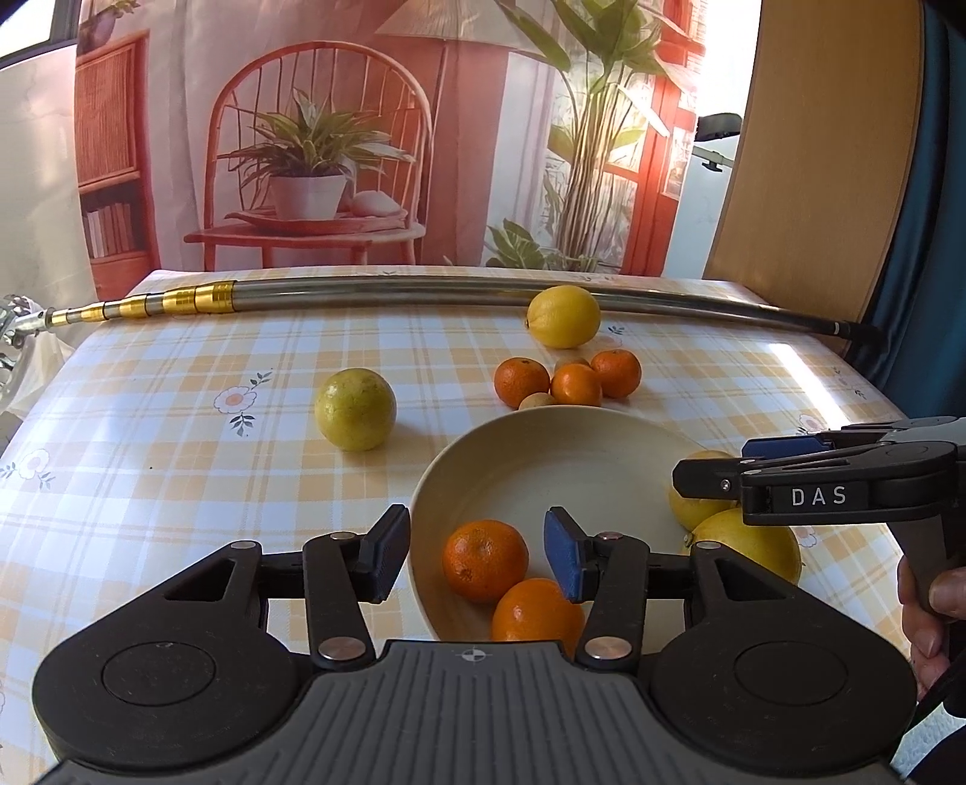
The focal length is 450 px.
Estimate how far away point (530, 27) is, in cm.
55.2
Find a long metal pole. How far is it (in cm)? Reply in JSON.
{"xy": [330, 290], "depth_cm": 38.8}
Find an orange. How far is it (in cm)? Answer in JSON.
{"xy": [484, 557], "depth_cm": 17.0}
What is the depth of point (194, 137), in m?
0.573
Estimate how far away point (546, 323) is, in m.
0.355
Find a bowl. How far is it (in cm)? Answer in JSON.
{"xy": [605, 464], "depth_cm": 26.0}
